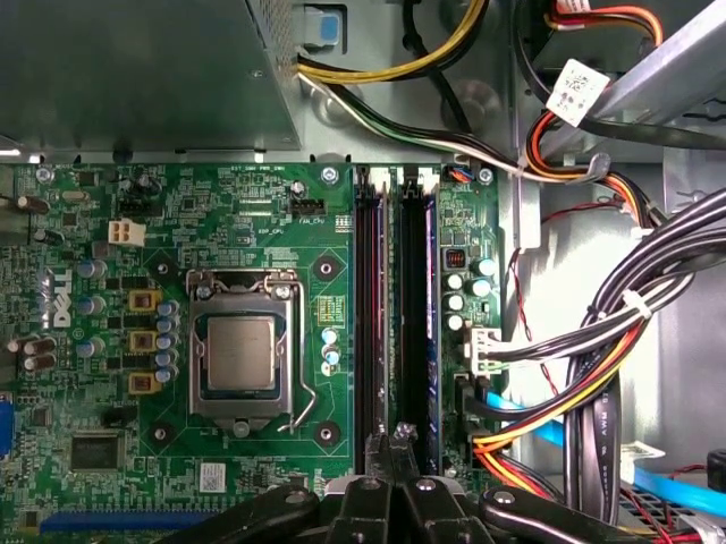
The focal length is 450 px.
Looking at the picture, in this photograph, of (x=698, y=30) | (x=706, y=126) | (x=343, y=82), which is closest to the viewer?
(x=698, y=30)

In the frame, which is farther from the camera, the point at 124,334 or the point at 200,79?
the point at 124,334

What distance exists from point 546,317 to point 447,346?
0.06 m

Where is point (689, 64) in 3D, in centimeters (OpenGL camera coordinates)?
(8.2, 5.3, -11.1)

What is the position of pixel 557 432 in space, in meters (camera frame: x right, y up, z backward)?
(0.073, -0.058, -0.167)

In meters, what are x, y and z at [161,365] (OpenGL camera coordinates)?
(-0.088, -0.038, -0.196)

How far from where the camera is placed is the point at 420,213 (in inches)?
7.82

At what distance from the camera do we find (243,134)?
7.79 inches

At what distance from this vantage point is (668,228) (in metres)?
0.15

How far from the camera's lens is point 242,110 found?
0.565ft

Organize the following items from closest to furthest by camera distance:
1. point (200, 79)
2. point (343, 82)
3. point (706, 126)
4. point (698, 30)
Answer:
point (698, 30) < point (200, 79) < point (343, 82) < point (706, 126)

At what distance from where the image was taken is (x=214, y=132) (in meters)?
0.20

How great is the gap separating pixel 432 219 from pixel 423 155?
0.146 ft

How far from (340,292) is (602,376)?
0.11 m

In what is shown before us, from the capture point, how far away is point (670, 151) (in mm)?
168

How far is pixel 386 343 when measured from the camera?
0.20m

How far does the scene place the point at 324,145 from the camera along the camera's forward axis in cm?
22.0

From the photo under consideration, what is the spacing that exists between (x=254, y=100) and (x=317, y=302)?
3.51 inches

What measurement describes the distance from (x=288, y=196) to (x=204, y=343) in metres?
0.08

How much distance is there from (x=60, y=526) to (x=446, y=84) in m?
0.27

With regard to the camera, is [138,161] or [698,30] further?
[138,161]

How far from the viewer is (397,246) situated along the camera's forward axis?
20.4 centimetres

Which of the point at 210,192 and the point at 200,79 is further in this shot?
the point at 210,192
